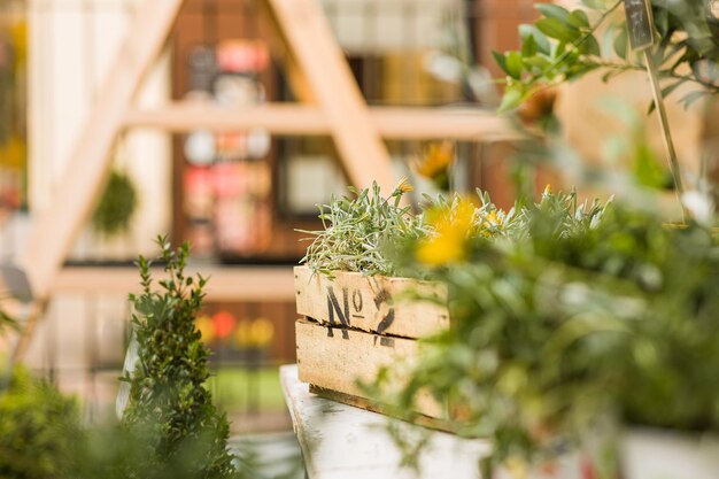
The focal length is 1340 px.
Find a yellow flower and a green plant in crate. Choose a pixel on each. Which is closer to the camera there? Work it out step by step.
Yellow flower: at (447, 234), depth ≈ 157.7 cm
Green plant in crate: at (361, 231), depth ≈ 207.8 cm
Depths: 157.7 < 207.8
Closer: yellow flower
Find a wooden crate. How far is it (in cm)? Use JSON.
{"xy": [372, 303], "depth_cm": 198.8}
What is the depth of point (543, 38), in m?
2.227
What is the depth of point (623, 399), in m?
1.472
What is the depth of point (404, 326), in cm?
189.7
